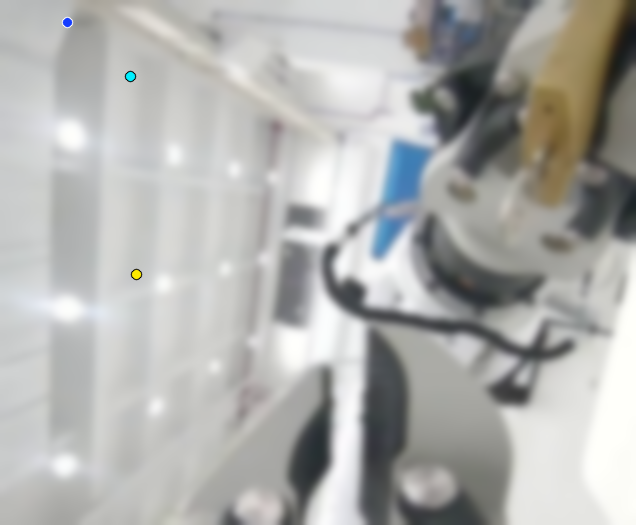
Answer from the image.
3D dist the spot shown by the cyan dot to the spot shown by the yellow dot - 1.9 meters
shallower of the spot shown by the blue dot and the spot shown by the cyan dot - The spot shown by the blue dot
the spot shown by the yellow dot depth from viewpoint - 5.8 meters
